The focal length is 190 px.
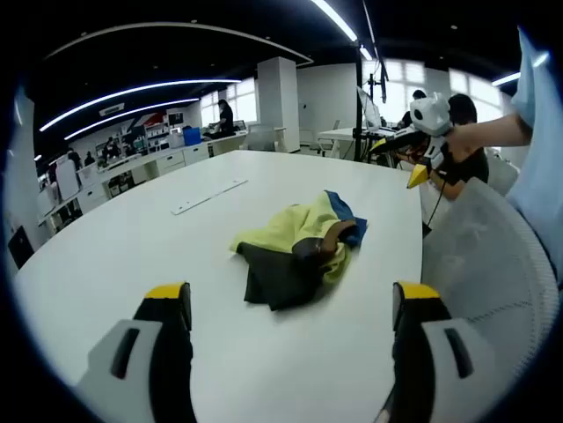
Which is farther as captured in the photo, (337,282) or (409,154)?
(409,154)

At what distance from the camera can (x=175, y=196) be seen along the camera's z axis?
577mm

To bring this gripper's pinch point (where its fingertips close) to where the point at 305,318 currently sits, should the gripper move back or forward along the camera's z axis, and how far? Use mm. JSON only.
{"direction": "forward", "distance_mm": 74}

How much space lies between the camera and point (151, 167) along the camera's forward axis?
2002 millimetres

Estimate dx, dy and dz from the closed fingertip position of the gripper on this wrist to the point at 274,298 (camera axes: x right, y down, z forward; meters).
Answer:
(-0.017, 0.063, 0.088)

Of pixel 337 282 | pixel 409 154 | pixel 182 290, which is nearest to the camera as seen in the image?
pixel 182 290

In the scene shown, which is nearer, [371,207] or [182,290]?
[182,290]

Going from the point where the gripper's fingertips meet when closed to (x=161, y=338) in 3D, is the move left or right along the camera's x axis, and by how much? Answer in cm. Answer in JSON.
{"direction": "left", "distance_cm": 5.1}

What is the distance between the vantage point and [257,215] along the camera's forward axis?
0.430 meters

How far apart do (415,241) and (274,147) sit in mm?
2805

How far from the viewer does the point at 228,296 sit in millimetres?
229

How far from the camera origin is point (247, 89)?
198.15 inches

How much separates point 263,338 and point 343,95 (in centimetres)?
530.3

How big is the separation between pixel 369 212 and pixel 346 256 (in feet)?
0.587

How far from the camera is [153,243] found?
334 mm

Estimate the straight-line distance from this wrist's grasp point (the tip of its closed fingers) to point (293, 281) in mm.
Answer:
117

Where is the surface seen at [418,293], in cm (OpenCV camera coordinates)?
(7.4, 5.0, 8.0)

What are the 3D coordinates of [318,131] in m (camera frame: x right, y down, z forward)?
(0.809, -2.139, 4.928)

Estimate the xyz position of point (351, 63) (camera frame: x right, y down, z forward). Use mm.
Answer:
(1638, -3841, 3682)

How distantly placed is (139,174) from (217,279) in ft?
15.647

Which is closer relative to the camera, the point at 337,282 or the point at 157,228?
the point at 337,282

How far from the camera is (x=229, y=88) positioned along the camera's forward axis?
17.432 feet

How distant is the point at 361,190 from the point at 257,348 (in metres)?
0.492

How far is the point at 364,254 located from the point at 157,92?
688.8 centimetres

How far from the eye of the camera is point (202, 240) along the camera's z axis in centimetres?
34.9

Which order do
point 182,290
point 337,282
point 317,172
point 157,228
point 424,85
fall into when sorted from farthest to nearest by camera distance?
point 424,85 > point 317,172 > point 157,228 > point 337,282 > point 182,290

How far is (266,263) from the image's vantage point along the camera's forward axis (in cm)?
25.3
